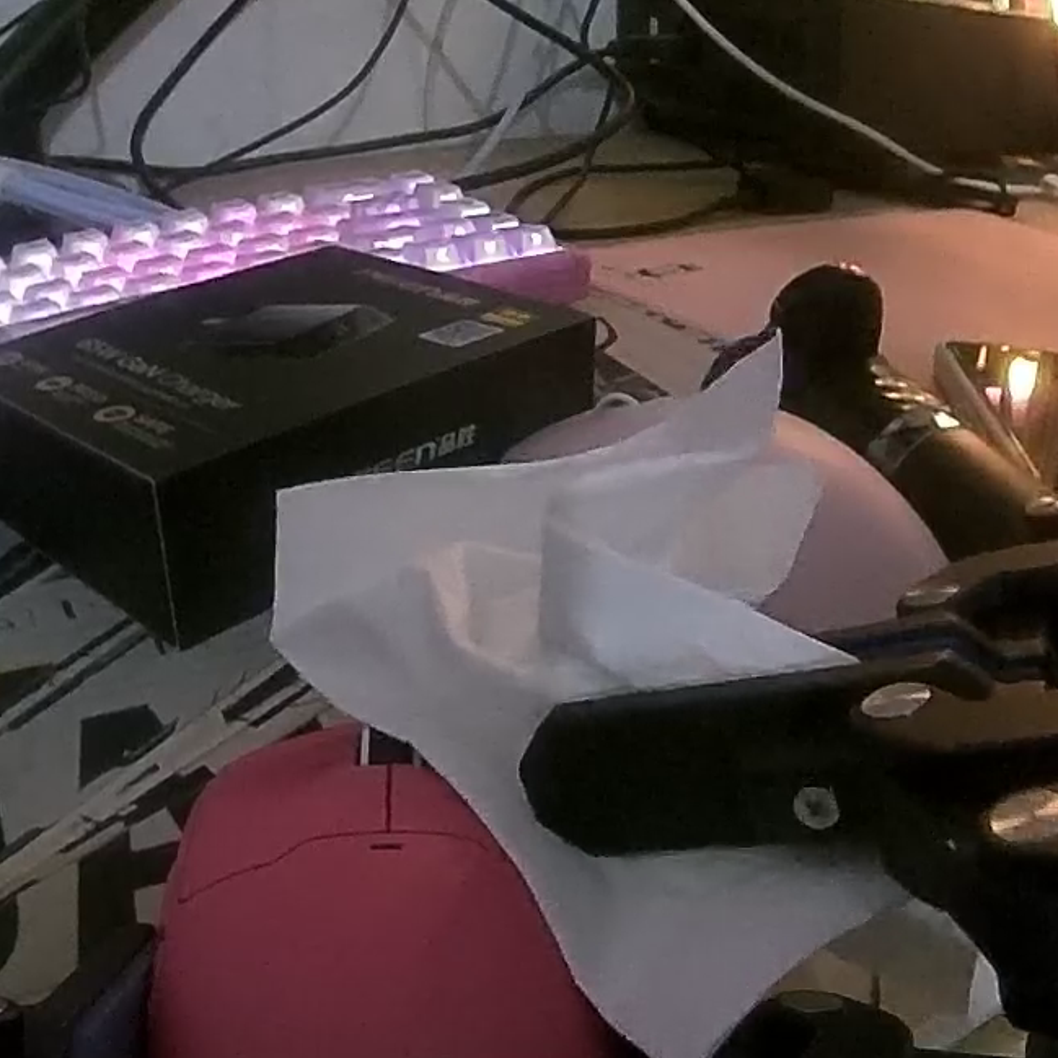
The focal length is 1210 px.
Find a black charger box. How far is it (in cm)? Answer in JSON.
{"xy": [137, 439], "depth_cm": 23.7}
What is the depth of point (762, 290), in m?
0.433
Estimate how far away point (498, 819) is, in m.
0.132
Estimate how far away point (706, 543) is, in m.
0.145
